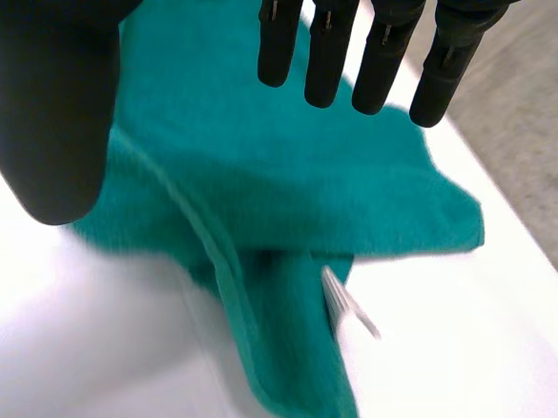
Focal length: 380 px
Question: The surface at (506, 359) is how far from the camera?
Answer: ~32.7cm.

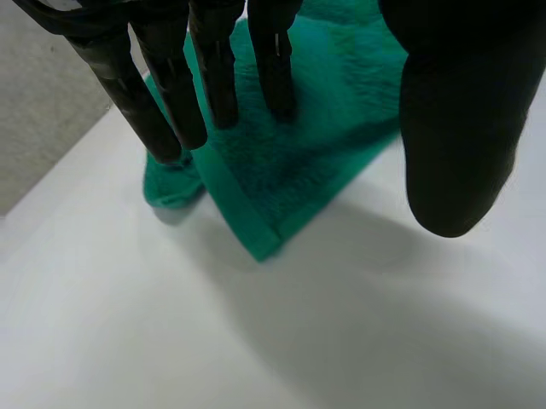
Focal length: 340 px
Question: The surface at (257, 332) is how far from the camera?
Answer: ~15.1cm.

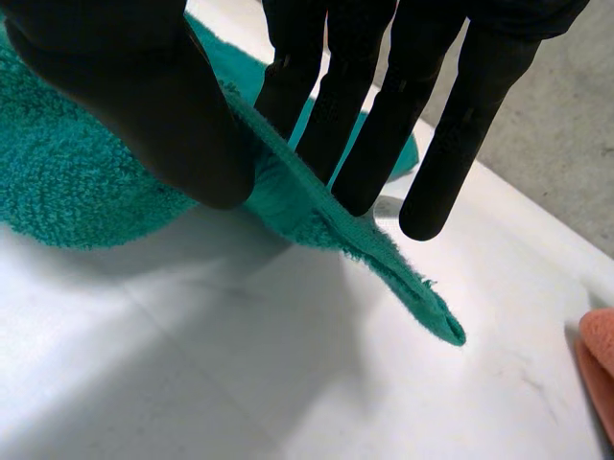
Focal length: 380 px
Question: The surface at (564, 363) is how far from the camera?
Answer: ~27.1cm.

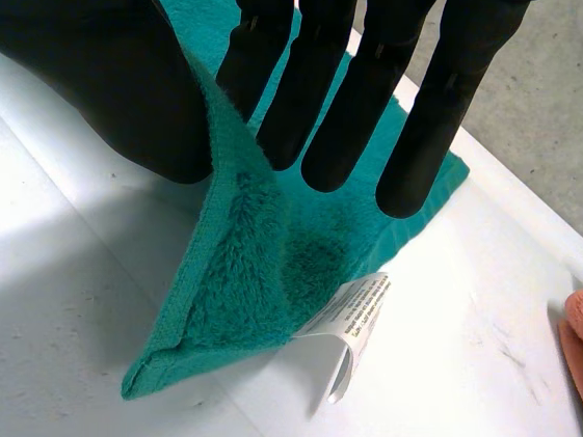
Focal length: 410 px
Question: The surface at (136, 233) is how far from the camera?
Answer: ~14.3cm.

